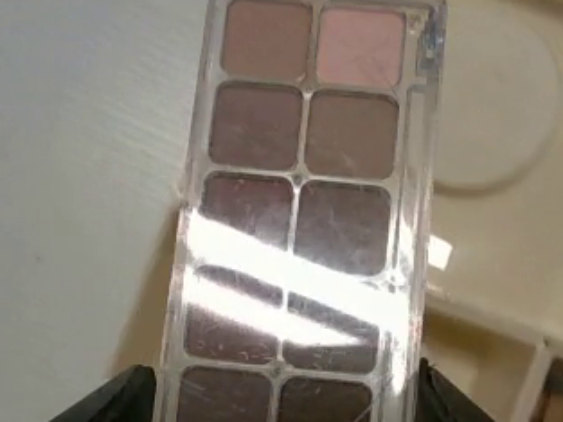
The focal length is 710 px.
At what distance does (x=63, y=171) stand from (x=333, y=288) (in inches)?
9.23

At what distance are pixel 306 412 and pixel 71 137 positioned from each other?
248 millimetres

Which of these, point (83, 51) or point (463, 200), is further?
point (83, 51)

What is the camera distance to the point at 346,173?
0.145 m

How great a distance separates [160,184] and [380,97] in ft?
0.675

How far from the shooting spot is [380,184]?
0.475 feet

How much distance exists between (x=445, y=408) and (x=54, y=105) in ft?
0.929

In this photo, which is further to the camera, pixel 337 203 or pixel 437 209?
pixel 437 209

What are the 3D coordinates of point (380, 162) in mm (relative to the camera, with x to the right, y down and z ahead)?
(20, -10, 146)

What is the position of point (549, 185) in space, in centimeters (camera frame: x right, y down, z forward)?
(12.6, -1.2, 32.9)

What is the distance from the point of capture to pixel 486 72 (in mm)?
328

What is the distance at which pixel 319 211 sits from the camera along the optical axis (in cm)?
14.4

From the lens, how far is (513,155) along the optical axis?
32.1cm

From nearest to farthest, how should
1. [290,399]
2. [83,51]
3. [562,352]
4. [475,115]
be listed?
1. [290,399]
2. [562,352]
3. [475,115]
4. [83,51]

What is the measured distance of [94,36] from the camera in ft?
1.156

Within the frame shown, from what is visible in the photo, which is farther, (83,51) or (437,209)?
(83,51)

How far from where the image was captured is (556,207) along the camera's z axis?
32.7 centimetres

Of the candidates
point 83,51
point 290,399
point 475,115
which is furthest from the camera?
point 83,51

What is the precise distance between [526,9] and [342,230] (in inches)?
9.72

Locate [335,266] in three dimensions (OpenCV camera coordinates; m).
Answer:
(0.011, 0.011, 0.141)

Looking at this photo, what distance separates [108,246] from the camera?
0.336 m

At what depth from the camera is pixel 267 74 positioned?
0.152 meters

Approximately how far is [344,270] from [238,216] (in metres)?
0.024
